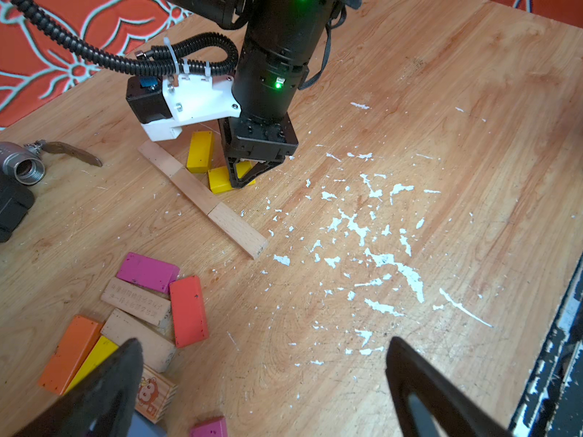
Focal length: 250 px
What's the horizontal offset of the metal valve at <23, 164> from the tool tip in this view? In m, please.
Something like 0.333 meters to the left.
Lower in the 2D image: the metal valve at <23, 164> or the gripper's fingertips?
The gripper's fingertips are lower in the 2D image.
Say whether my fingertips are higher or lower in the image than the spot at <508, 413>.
In the image, the fingertips appear higher than the spot at <508, 413>.
